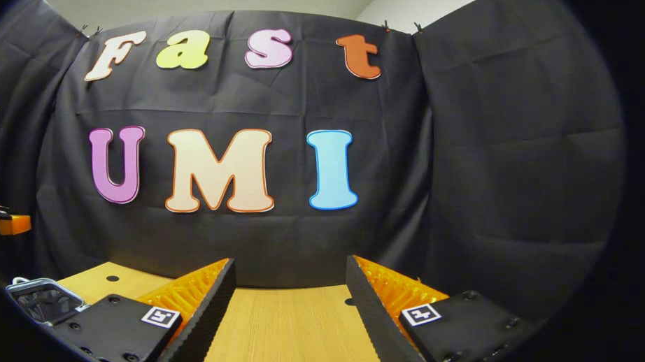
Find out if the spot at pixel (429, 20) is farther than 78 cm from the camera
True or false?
True

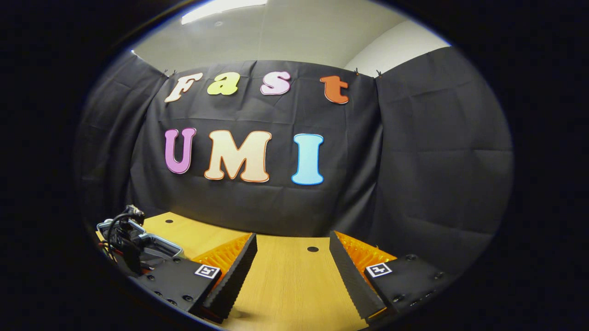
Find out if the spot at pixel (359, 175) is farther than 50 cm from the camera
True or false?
True

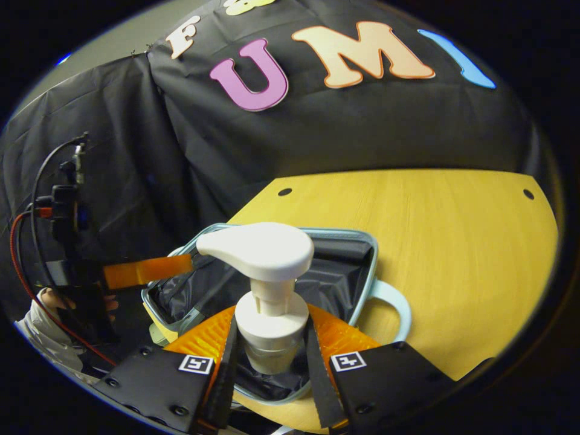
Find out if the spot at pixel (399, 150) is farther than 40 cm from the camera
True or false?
True

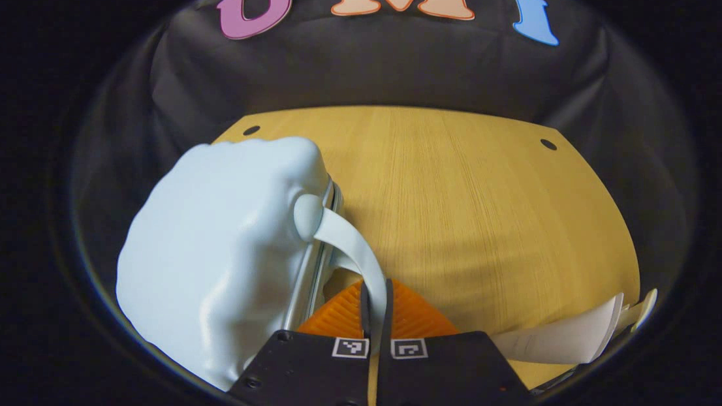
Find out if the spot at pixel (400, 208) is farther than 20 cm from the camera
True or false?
True

